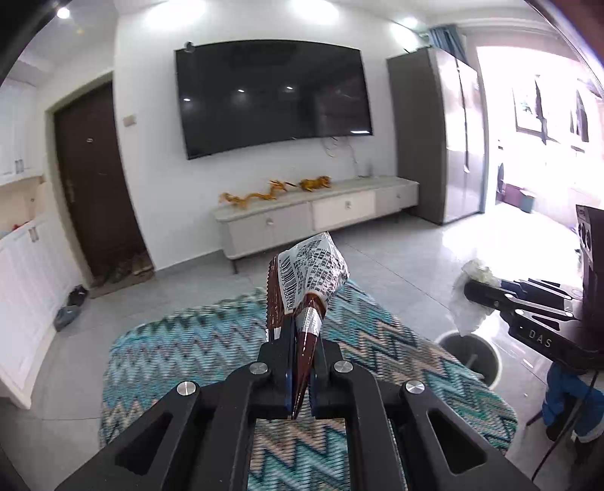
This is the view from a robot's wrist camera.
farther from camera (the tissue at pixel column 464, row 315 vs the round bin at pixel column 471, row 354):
The round bin
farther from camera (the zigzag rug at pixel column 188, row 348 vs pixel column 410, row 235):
Pixel column 410, row 235
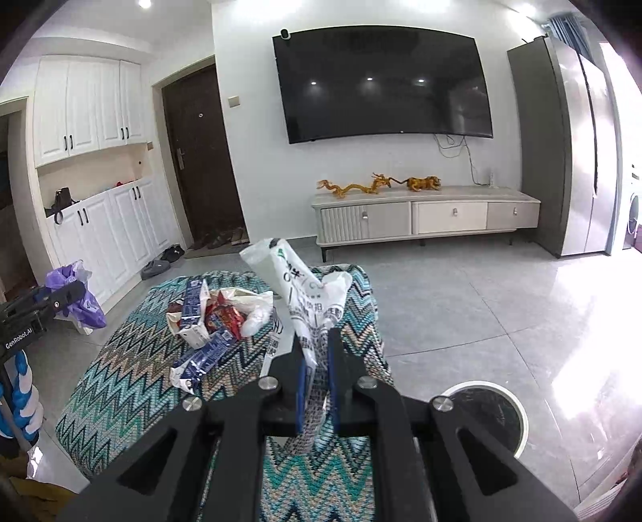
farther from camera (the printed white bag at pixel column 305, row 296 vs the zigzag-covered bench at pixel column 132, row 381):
The zigzag-covered bench
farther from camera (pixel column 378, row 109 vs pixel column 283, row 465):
Pixel column 378, row 109
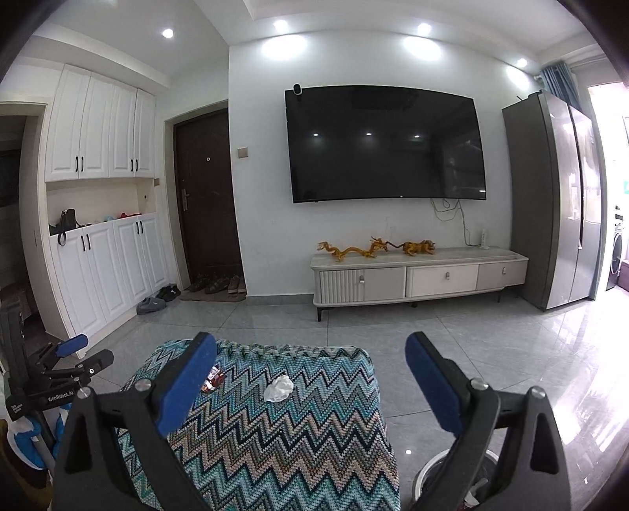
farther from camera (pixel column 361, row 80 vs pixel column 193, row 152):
Pixel column 193, row 152
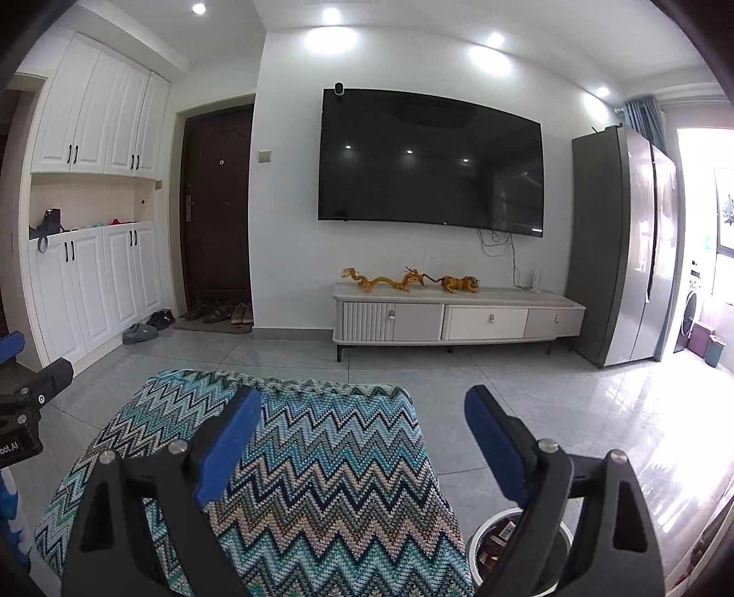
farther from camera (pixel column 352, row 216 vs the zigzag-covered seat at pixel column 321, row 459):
Pixel column 352, row 216
